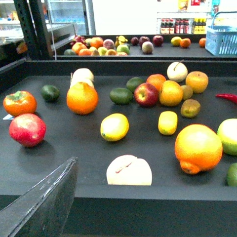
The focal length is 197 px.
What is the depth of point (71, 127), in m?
0.577
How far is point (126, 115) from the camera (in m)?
0.637
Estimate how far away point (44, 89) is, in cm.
70.8
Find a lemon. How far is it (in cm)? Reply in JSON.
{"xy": [114, 126], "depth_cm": 49.3}
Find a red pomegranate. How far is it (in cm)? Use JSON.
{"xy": [26, 129], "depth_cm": 46.3}
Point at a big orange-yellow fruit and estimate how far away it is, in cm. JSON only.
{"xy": [198, 147], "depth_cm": 37.6}
